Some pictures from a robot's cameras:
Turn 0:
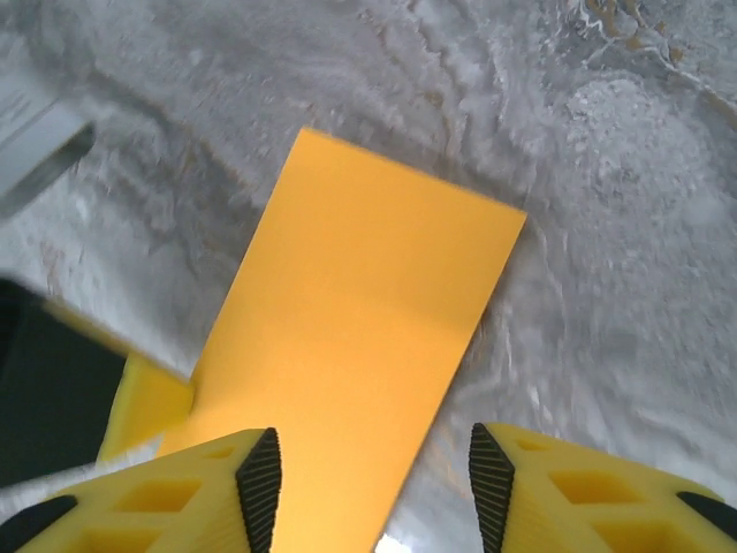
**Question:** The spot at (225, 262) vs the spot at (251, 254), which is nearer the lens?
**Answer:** The spot at (251, 254).

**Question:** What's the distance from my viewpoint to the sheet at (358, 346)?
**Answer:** 18.0 centimetres.

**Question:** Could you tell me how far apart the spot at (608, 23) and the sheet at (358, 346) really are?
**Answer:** 16.3 centimetres.

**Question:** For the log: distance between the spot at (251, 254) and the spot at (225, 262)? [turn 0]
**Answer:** 4.9 centimetres.

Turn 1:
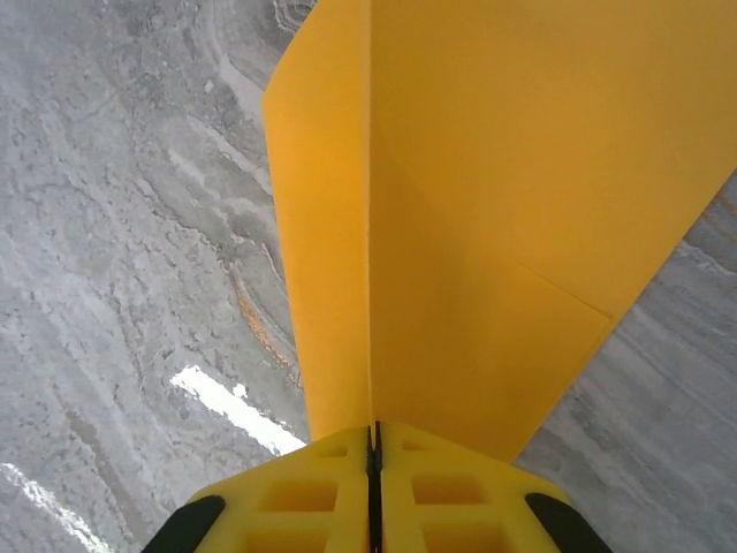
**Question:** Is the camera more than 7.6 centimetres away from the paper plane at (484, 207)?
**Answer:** Yes.

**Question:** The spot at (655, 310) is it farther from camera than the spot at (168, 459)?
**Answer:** No.

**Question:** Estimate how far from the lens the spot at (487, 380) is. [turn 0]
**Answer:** 17.5 centimetres.

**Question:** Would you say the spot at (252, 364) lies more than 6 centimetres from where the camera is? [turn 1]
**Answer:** Yes.

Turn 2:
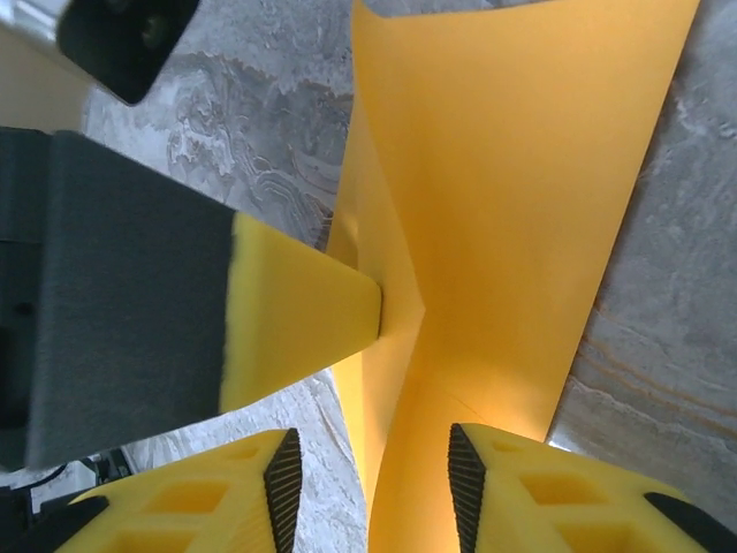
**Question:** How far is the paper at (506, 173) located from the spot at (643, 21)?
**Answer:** 3.8 centimetres.

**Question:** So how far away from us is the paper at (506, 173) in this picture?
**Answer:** 10.7 centimetres.

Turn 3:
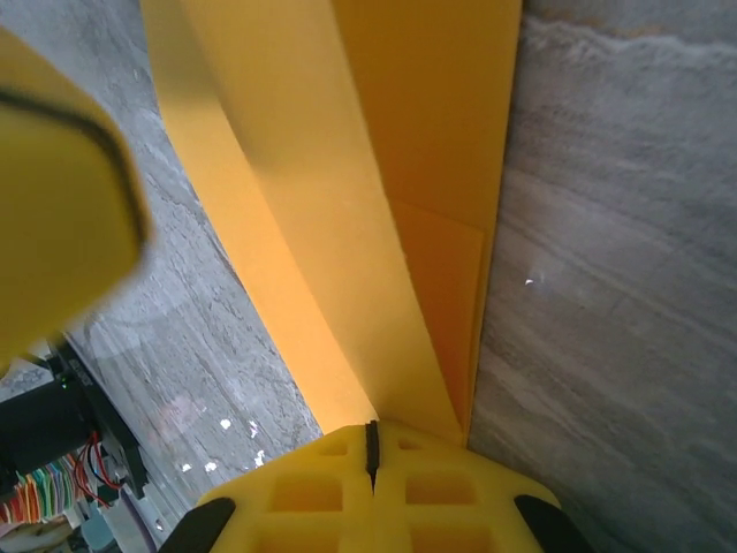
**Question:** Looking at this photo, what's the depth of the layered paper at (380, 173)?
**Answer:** 6.6 centimetres.

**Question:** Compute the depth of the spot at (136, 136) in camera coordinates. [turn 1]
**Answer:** 11.7 centimetres.

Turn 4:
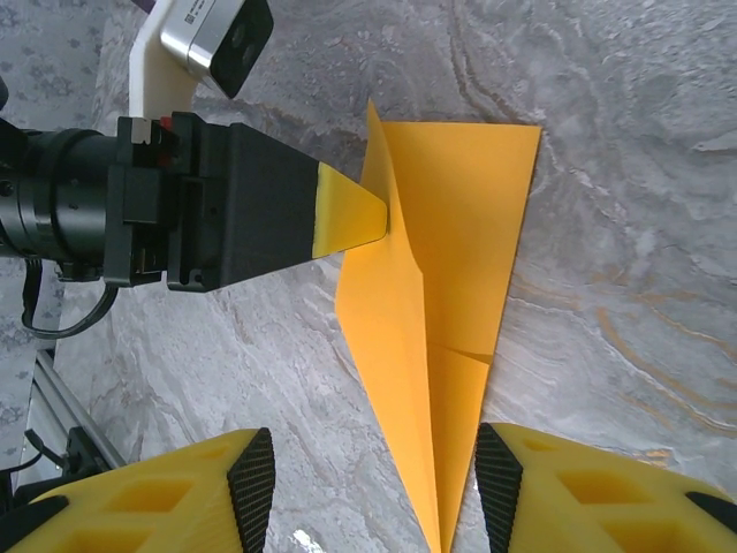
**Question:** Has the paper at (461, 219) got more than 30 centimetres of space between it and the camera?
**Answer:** No.

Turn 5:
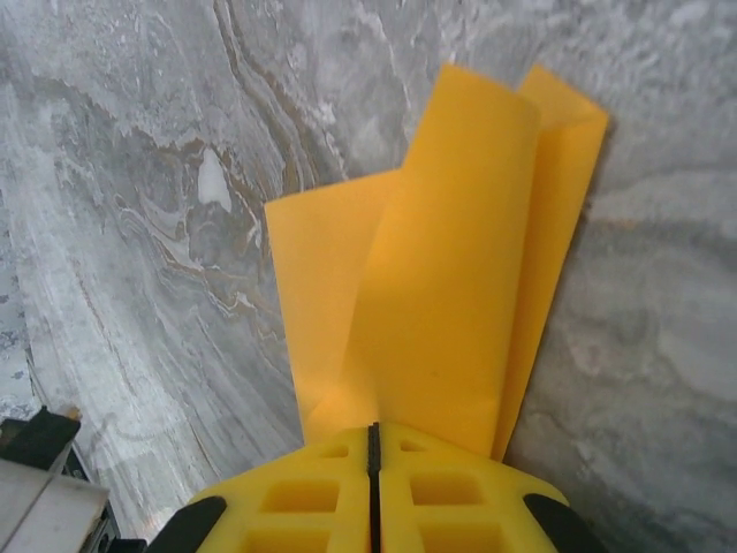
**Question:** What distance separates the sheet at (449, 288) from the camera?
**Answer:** 7.2 centimetres.

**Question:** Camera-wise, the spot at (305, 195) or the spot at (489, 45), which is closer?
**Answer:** The spot at (489, 45).

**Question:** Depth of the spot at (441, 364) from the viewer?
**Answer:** 7.8 centimetres.

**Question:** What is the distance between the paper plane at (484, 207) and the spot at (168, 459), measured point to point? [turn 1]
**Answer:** 9.7 centimetres.

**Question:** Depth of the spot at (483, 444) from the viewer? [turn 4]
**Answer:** 8.9 centimetres.

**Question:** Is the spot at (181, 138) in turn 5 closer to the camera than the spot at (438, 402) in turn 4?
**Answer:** Yes.

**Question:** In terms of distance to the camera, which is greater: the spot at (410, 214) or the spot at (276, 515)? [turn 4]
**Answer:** The spot at (276, 515).

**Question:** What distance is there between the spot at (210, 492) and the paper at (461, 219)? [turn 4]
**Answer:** 15.7 centimetres.

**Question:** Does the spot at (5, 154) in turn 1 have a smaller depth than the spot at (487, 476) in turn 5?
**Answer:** No.

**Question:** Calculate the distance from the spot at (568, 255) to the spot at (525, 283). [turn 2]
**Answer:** 1.2 centimetres.

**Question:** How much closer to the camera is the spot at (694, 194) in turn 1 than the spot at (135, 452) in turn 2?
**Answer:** 31.2 centimetres.

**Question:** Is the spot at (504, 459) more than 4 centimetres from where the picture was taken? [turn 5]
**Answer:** Yes.

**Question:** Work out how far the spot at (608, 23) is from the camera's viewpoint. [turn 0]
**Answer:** 17.8 centimetres.

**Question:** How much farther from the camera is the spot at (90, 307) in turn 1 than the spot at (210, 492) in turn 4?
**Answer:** 5.3 centimetres.

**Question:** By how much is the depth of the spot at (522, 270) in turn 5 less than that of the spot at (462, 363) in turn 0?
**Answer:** 11.1 centimetres.

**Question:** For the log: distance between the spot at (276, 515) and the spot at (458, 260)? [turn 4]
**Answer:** 19.1 centimetres.

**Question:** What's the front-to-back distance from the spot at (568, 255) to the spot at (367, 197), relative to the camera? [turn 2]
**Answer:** 4.7 centimetres.

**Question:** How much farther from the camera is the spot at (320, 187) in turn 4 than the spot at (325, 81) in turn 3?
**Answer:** 10.0 centimetres.

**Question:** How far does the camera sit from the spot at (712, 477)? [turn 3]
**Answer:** 5.1 centimetres.

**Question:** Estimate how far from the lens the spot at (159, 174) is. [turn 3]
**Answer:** 13.3 centimetres.

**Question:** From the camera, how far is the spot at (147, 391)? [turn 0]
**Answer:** 15.5 centimetres.

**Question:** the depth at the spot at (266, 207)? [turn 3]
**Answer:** 9.3 centimetres.

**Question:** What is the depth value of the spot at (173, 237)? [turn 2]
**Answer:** 7.5 centimetres.

